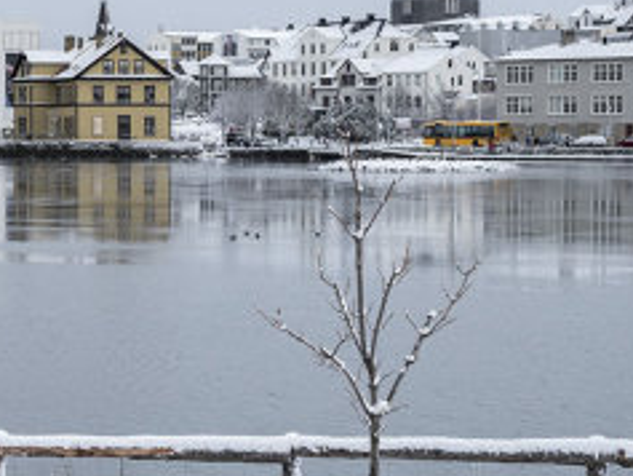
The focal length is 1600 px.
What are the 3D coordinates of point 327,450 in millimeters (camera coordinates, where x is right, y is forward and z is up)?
(69, 11073, -1452)

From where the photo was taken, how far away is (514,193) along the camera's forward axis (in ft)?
220

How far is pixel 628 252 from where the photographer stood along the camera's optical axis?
39.6 metres

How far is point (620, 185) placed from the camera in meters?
73.8

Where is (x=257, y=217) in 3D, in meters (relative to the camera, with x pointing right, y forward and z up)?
(-1.90, 52.12, 0.65)

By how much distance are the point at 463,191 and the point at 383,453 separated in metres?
59.4

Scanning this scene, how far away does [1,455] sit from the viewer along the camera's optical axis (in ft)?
35.3

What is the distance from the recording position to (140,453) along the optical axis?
10.6 meters

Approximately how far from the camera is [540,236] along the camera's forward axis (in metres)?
44.4

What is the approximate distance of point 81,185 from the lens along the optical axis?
247 feet

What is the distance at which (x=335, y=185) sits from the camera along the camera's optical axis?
7486 cm

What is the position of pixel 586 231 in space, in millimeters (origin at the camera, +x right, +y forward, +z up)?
(7547, 46437, 198)

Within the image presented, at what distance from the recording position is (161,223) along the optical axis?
4985cm
